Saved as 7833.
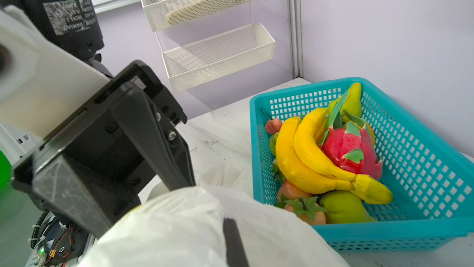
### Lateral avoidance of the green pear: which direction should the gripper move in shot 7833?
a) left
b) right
a)

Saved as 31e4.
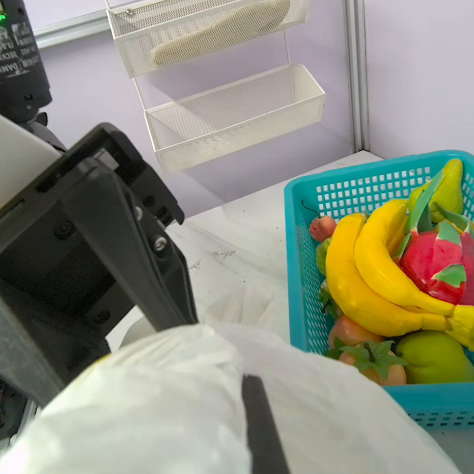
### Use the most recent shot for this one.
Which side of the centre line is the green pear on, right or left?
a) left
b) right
b)

